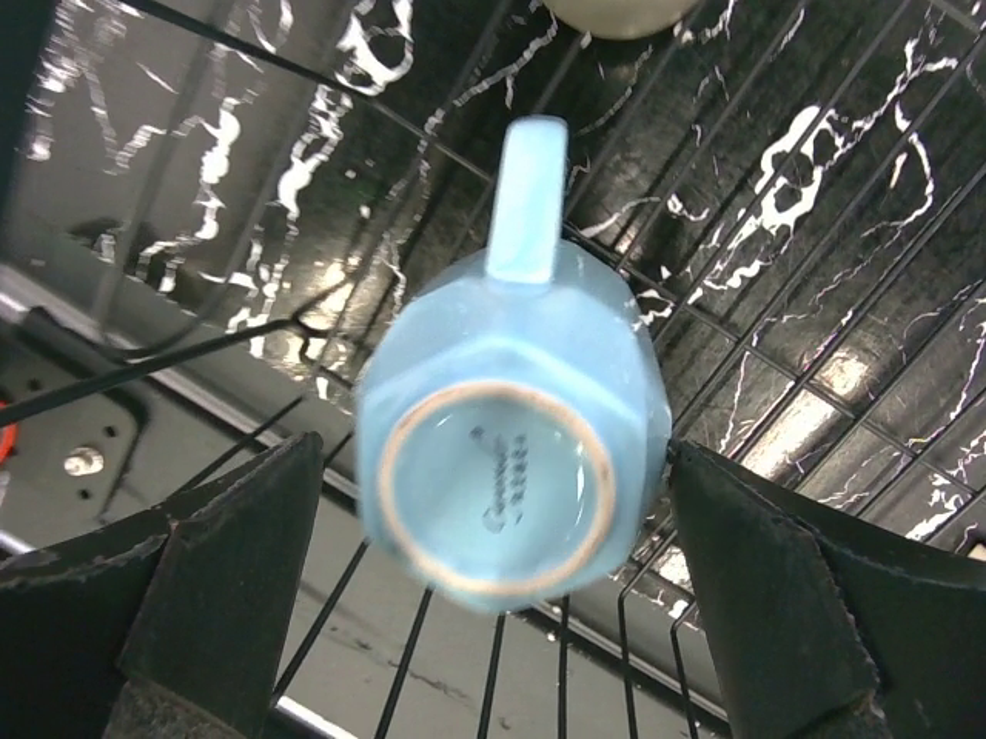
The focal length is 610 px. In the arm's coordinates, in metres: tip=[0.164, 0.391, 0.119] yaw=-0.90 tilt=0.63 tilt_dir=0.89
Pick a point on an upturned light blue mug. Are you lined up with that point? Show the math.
Upturned light blue mug: pixel (509, 447)
Going straight down, the gripper lands at: (491, 454)
Gap right in the picture ≈ 0.009 m
Gap up in the picture ≈ 0.015 m
Picture right, in the arm's axes = (cos(yaw), sin(yaw)) = (cos(-0.90), sin(-0.90)) = (0.622, -0.783)
Picture up, in the arm's axes = (-sin(yaw), cos(yaw)) = (0.783, 0.622)
Move = gap right · picture right + gap up · picture up = 0.009 · (0.622, -0.783) + 0.015 · (0.783, 0.622) = (0.017, 0.002) m
New position = tip + move = (0.164, 0.391) + (0.017, 0.002) = (0.181, 0.393) m
Distance to move = √(0.017² + 0.002²) = 0.017 m
Lined up (within 0.02 m)? 0.017 < 0.02, so yes
